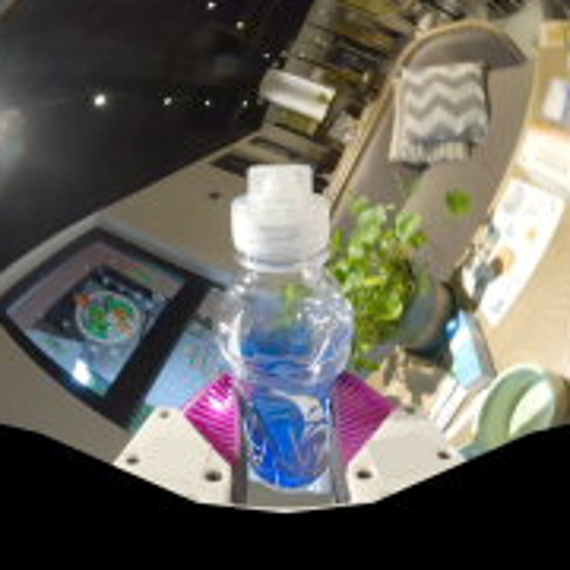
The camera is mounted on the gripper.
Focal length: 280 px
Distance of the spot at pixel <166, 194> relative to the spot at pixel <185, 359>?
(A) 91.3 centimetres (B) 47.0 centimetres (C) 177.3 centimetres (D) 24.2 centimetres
C

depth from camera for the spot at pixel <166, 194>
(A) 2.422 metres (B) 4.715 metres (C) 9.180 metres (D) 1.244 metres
A

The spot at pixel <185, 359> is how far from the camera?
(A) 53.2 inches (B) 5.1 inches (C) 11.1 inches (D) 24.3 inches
A

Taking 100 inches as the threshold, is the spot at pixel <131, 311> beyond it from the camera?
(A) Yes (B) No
B

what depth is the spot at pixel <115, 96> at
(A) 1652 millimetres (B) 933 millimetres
A

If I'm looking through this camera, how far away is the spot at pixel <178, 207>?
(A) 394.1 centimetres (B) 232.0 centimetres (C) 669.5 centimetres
B

